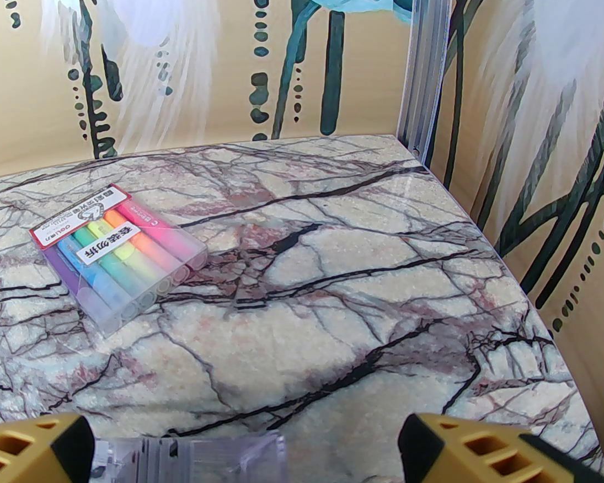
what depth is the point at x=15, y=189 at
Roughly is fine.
Its depth is about 0.32 m.
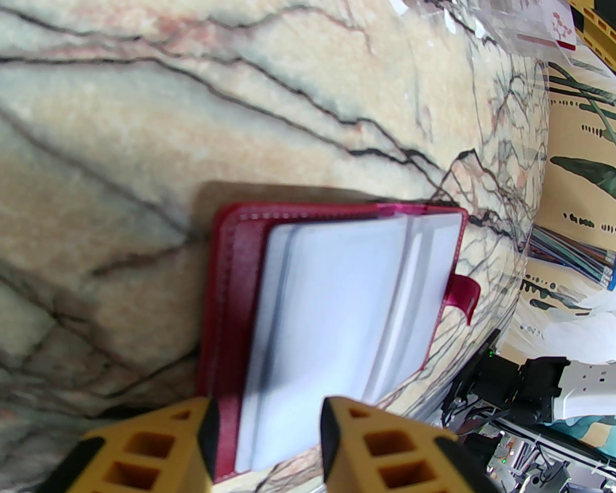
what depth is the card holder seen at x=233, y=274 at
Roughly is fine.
Its depth is about 0.08 m.
